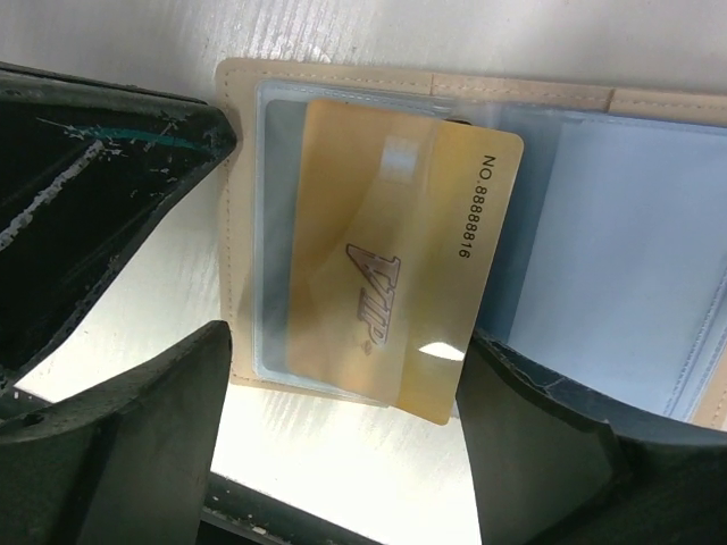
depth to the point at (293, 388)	16.7 cm
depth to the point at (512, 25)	12.5 cm
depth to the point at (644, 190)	13.4 cm
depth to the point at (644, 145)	13.1 cm
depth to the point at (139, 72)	13.7 cm
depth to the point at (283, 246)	15.1 cm
